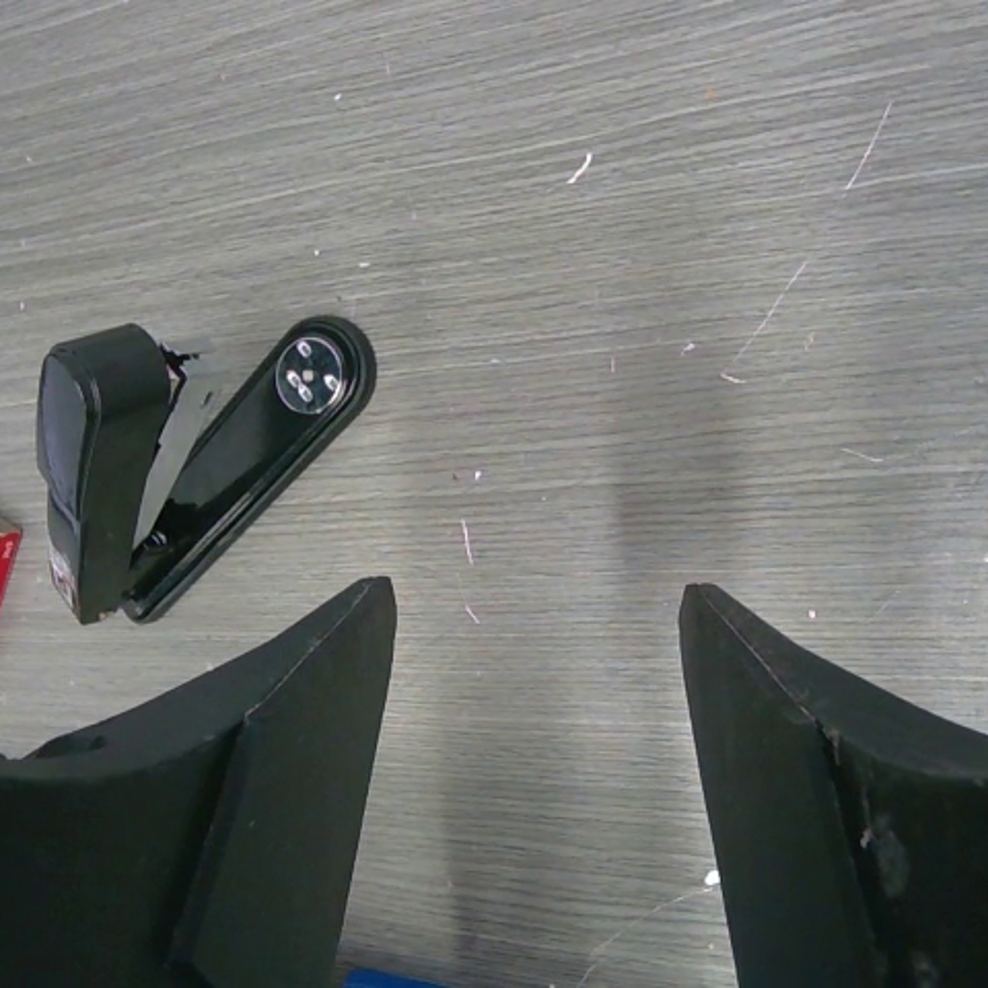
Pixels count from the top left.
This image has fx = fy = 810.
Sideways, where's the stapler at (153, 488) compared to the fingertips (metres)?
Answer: 0.132 m left
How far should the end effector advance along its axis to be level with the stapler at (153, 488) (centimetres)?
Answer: 9.7 cm
